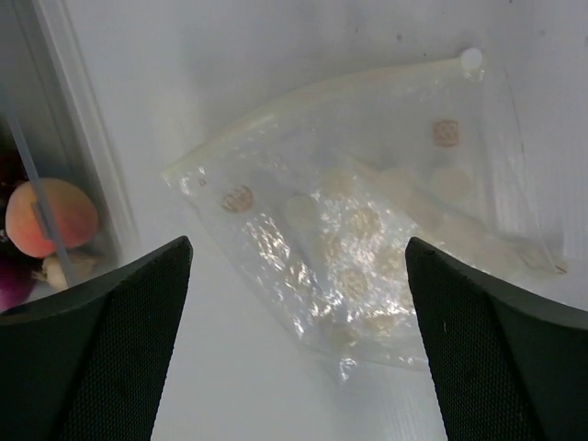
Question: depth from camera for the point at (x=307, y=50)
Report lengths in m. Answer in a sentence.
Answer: From where the picture was taken, the point at (x=307, y=50) is about 0.330 m away.

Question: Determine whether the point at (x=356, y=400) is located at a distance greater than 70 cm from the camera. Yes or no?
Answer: no

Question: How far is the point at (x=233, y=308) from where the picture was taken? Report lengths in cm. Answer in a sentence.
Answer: The point at (x=233, y=308) appears at a camera distance of 38.8 cm.

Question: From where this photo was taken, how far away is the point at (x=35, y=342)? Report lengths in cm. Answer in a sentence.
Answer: The range from the camera to the point at (x=35, y=342) is 6.4 cm.

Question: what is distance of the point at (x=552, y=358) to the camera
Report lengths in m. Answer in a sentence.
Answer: The z-distance from the camera to the point at (x=552, y=358) is 0.060 m.

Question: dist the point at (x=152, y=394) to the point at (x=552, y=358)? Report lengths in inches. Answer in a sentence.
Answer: The distance of the point at (x=152, y=394) from the point at (x=552, y=358) is about 4.3 in.

